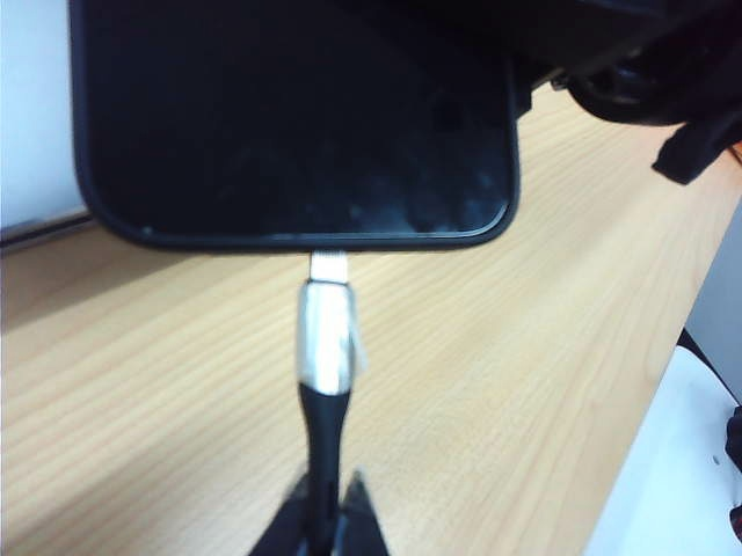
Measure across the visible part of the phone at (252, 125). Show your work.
True span ≈ 7.7 cm
Opposite edges: (74, 125), (514, 125)
Span in the image = 514 − 74 = 440 px
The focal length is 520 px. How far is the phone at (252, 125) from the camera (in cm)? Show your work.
Distance from the camera = focal length × true span ÷ span in the image = 520 × 7.7 ÷ 440 = 9.1 cm
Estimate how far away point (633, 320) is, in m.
0.331
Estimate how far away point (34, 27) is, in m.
0.157
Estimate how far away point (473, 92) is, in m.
0.102
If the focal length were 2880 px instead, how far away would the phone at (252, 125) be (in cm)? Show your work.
Distance from the camera = focal length × true span ÷ span in the image = 2880 × 7.7 ÷ 440 = 50.4 cm
